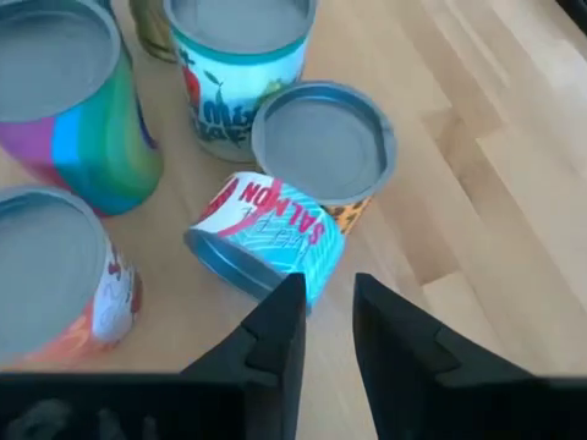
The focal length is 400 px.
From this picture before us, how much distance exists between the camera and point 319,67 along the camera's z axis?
1.510ft

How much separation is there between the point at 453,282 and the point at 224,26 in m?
0.305

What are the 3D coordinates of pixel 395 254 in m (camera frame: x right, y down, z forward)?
(0.097, 0.033, 0.377)

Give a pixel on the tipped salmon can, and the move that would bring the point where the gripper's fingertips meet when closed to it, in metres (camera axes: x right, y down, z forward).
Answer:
(267, 242), offset (-0.021, -0.010, 0.041)

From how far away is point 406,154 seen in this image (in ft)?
1.387

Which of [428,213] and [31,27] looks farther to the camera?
[428,213]

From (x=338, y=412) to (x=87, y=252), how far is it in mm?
249

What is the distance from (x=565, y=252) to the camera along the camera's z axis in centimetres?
39.4

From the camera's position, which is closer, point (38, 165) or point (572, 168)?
point (38, 165)

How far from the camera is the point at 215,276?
0.208 meters

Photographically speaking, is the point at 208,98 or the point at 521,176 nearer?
the point at 208,98

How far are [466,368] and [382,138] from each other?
13.5cm

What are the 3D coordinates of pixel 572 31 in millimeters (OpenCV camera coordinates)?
(375, -254, 524)

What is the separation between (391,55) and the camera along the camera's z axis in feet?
1.567

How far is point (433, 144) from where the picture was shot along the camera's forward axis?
1.415 feet

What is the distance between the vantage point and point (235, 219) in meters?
0.153

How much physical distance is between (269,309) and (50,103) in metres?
0.119

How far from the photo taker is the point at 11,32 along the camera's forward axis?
0.153 meters
